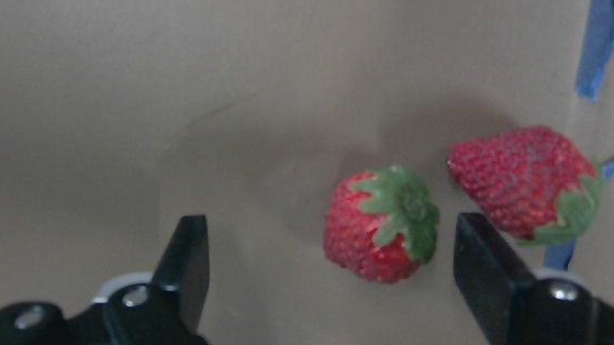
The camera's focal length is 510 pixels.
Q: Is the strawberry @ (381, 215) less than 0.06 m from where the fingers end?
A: yes
